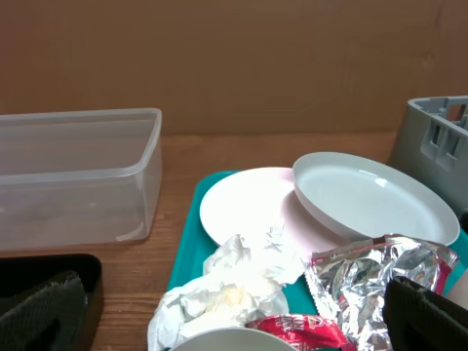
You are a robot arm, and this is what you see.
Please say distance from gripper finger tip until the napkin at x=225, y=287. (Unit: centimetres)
15.8 centimetres from the fingertips.
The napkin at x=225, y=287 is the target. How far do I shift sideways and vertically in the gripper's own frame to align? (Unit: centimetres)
It's 0.7 centimetres to the left and 11.2 centimetres down in the gripper's frame.
